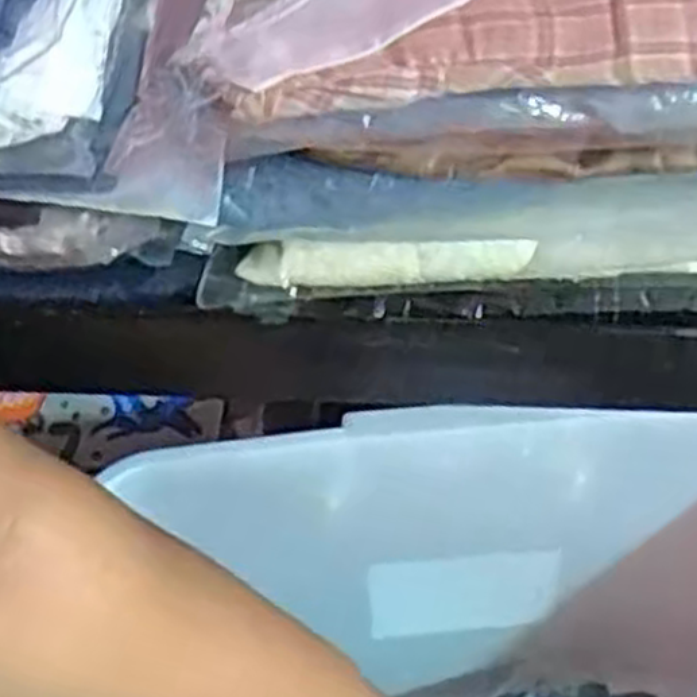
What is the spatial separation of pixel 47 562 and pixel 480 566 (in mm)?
306

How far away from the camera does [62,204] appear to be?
1.010 ft

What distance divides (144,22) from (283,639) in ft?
0.83

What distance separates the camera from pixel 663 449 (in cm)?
50.1

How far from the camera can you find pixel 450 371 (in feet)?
1.16

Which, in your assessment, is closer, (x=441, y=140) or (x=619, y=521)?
(x=441, y=140)

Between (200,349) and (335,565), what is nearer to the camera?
(200,349)

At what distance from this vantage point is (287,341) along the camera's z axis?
0.35 m

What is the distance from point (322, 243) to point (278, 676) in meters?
0.19

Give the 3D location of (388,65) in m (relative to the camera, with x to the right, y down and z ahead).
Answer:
(0.011, -0.075, 0.267)

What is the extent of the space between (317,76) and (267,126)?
0.065 ft

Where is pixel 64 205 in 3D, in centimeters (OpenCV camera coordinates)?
(-8.4, -4.3, 30.8)

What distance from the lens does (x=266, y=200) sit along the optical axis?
32.2cm

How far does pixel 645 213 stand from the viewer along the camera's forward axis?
1.007 ft

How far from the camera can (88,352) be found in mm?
367

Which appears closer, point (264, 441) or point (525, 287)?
point (525, 287)

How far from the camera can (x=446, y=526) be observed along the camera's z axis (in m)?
0.57

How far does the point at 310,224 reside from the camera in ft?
1.07

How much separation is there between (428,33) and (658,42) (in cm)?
6.1

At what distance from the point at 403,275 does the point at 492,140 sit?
0.06 meters

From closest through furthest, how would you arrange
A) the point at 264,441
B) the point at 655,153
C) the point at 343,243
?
the point at 655,153 → the point at 343,243 → the point at 264,441

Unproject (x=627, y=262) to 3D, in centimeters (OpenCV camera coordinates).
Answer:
(8.8, -2.7, 31.9)

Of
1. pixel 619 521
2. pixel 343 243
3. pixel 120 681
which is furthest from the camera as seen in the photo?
pixel 619 521
